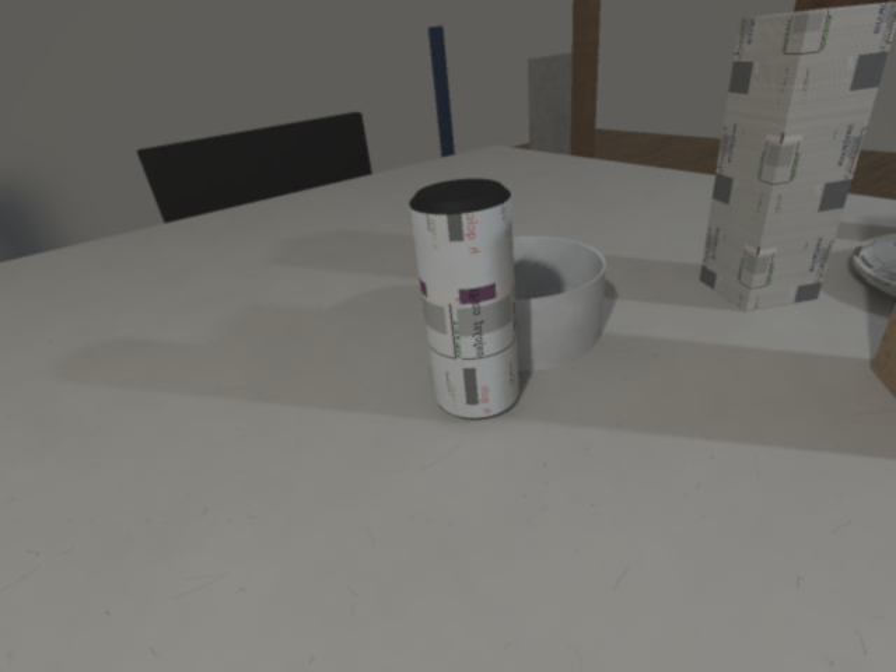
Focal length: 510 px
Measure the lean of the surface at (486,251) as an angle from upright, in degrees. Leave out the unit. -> 0
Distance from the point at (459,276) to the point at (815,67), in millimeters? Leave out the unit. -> 257
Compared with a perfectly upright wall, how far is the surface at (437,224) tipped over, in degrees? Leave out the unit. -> 0
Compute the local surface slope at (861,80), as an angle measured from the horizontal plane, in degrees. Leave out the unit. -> 90
